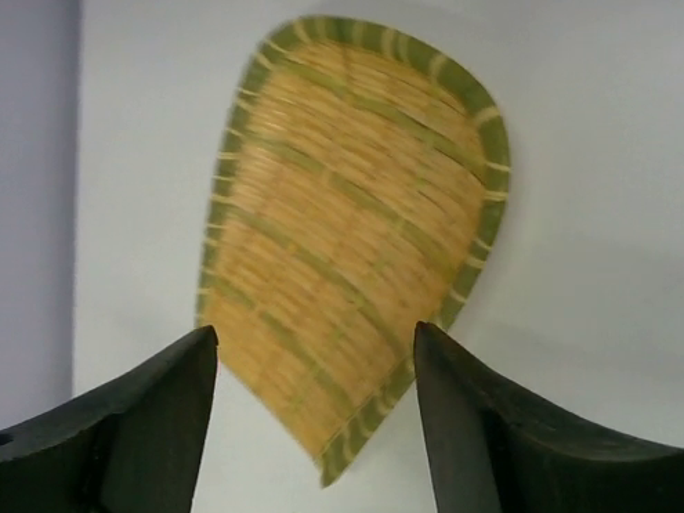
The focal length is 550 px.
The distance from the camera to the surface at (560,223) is 212 mm.
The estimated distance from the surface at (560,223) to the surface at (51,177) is 457 mm.
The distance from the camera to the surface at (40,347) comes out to 518 mm.
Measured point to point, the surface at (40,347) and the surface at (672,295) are 528 mm apart.
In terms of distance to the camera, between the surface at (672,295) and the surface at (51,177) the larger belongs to the surface at (51,177).
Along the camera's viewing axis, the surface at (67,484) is 65 mm out.
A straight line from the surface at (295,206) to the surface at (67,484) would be 230 mm long.
